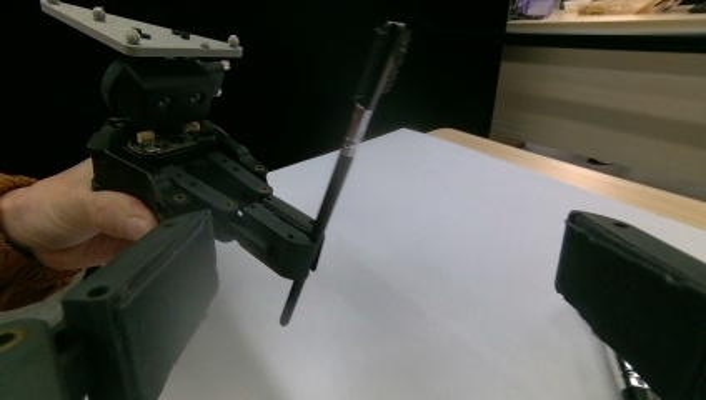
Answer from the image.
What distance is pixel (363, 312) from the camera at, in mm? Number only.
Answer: 284
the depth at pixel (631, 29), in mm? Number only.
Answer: 1003
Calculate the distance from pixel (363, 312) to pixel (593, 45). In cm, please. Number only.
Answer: 108.4
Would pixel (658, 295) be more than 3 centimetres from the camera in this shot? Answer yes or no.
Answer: yes
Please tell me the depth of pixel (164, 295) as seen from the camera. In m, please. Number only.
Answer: 0.067
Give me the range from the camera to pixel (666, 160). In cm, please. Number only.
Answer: 124.0
